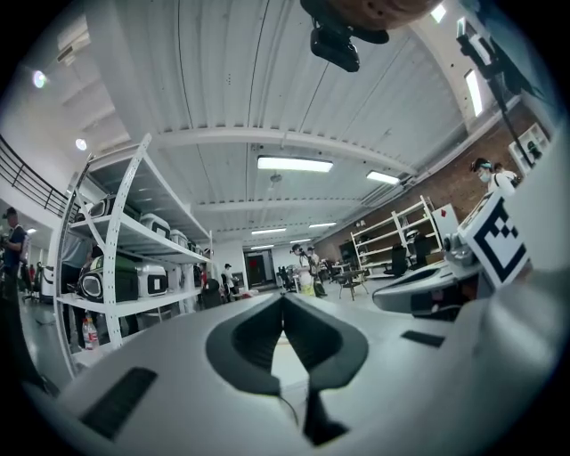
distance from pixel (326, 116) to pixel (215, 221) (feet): 12
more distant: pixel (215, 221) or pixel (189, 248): pixel (215, 221)
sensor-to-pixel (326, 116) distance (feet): 5
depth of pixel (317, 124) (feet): 5
